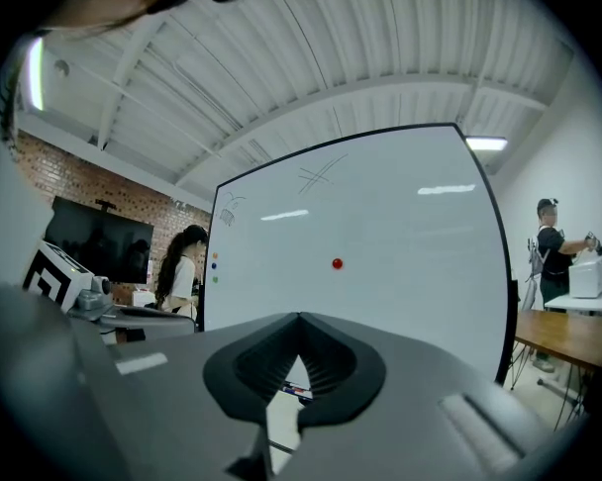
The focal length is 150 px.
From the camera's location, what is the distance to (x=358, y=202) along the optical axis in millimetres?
441

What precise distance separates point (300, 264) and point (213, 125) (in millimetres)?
2033

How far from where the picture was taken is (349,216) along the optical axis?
17.55 inches

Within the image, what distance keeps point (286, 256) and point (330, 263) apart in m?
0.152

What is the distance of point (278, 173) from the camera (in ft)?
1.989

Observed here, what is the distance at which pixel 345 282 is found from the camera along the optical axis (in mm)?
411

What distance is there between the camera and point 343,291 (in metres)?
0.408

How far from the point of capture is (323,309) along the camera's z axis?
0.419 m

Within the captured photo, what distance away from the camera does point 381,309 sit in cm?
35.5

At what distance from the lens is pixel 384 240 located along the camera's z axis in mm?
389

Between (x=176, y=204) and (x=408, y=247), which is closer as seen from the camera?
(x=408, y=247)

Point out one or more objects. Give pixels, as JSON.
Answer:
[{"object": "wooden table", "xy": [567, 336]}]

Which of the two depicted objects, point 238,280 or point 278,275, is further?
point 238,280

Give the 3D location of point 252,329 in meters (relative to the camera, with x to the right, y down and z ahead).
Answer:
(-0.029, 0.055, 0.083)

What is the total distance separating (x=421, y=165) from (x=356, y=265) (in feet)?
1.268

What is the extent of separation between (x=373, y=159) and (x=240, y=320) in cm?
77.9

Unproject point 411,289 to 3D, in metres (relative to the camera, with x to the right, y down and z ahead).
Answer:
(0.289, 0.130, 0.333)

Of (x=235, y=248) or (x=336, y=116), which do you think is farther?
(x=336, y=116)
